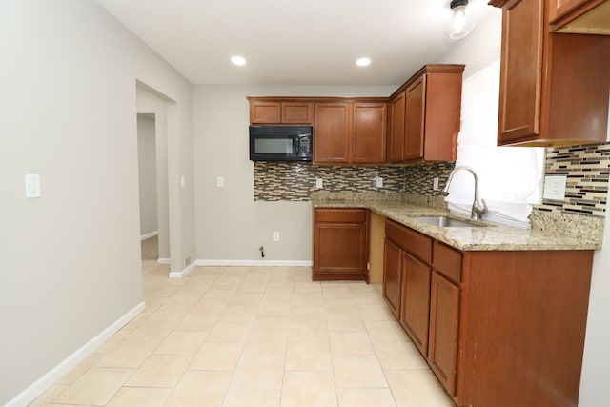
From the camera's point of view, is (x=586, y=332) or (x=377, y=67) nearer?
(x=586, y=332)

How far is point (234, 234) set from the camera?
3719 mm

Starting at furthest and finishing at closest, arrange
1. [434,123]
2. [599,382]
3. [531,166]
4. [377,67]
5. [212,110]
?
[212,110] > [377,67] > [434,123] > [531,166] > [599,382]

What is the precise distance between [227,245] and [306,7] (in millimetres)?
2811

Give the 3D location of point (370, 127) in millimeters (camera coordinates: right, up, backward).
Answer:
(763, 891, -3291)

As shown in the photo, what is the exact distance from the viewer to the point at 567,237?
1.39 m

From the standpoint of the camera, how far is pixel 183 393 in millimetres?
1524

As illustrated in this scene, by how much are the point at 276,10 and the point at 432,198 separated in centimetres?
218

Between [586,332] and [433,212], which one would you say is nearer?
[586,332]

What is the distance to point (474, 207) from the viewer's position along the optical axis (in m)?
2.00

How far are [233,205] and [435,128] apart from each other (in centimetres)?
251

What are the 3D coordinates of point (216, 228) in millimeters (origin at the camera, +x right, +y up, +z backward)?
(-1161, -326, -3707)

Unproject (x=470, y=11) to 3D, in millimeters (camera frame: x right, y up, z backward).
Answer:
(1163, 1347, -1979)

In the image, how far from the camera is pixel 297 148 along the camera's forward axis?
3.23 metres

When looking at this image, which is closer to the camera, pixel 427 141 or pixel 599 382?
pixel 599 382

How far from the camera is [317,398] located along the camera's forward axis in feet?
4.88

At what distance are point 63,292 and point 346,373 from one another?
1.74 m

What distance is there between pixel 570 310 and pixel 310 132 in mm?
2601

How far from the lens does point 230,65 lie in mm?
2951

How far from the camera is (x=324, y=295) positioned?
112 inches

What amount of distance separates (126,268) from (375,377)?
2.00 meters

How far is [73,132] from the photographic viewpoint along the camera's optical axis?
1.73 m

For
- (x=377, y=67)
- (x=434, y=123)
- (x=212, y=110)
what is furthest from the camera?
(x=212, y=110)
